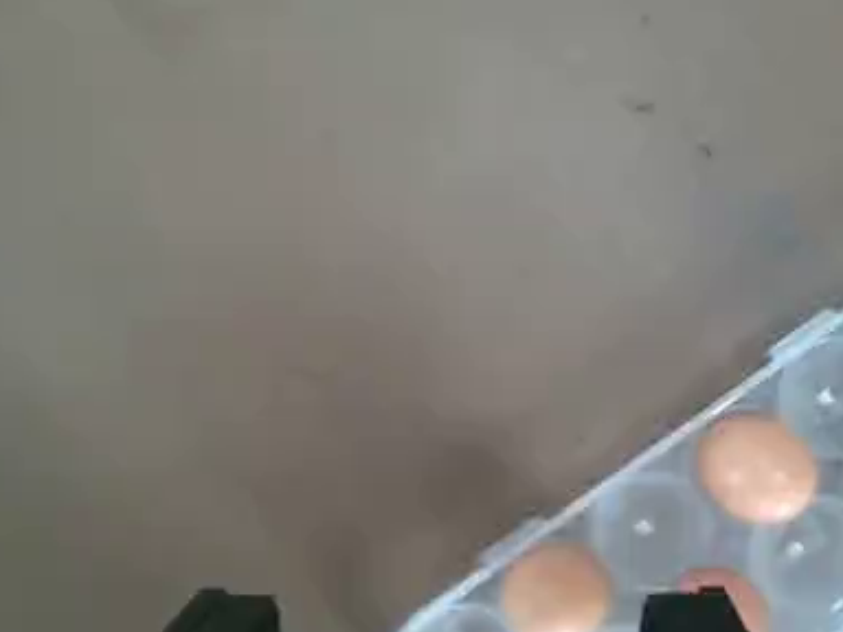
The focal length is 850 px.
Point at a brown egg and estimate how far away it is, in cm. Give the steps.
Pixel: (756, 464)
Opposite edges: (699, 469), (815, 469)
Size in the image = 815 - 699 = 116 px
Actual size ≈ 4.4 cm
Depth = focal length × actual size / size in the image = 850 × 4.4 / 116 = 32.2 cm
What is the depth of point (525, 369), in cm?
37.3
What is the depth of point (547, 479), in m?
0.376
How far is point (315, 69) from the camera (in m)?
0.362
